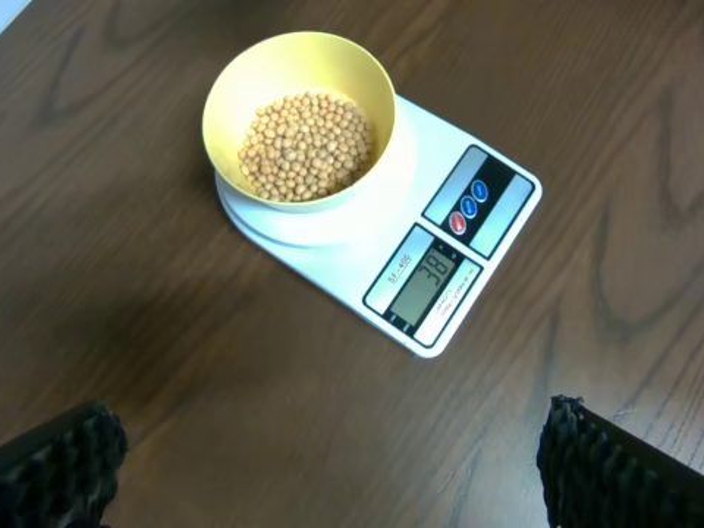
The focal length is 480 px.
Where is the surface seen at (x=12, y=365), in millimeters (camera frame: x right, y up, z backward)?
(-244, -73, -330)

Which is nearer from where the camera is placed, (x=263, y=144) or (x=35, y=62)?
(x=263, y=144)

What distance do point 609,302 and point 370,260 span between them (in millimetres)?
163

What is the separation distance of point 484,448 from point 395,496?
0.207ft

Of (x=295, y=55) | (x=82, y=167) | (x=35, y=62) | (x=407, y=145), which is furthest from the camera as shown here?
(x=35, y=62)

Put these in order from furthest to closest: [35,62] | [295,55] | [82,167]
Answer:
[35,62] → [82,167] → [295,55]

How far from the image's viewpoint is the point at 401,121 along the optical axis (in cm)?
33.6

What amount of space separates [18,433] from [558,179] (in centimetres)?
42.1

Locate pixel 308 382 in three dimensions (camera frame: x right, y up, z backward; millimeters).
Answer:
(-29, -79, -317)

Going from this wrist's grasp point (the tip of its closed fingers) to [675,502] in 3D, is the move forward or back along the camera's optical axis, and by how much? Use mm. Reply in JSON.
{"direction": "back", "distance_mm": 28}

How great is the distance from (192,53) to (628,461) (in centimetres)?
43.3

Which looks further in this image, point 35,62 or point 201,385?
point 35,62

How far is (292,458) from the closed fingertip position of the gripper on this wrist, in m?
0.229

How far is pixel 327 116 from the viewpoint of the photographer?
1.071 feet

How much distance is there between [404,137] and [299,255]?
11.0 centimetres

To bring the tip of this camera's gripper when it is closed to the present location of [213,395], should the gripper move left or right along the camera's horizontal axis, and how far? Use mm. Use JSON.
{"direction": "left", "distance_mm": 89}

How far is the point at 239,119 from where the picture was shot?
31.9cm

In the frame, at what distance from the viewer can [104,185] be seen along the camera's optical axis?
371 mm

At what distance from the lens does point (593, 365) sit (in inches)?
12.28

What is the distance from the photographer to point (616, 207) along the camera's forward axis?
13.58 inches

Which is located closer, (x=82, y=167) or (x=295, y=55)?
(x=295, y=55)

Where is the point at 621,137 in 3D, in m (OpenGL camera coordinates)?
(0.201, 0.095, -0.362)

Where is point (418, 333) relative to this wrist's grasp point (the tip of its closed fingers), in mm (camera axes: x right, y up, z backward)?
(47, -11, -212)

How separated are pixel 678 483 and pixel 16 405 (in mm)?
384

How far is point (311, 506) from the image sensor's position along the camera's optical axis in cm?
29.3

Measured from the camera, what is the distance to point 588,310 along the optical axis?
32.3 cm

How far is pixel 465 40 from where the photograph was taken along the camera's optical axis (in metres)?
0.397
